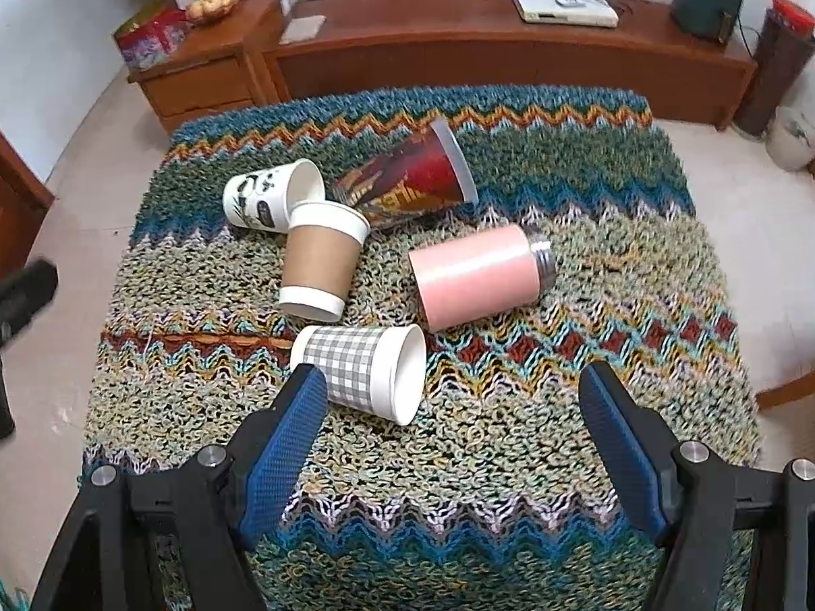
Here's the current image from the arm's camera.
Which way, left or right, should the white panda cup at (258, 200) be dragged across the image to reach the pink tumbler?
right

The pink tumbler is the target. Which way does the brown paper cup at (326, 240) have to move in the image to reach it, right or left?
right

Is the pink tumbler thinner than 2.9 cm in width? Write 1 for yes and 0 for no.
0

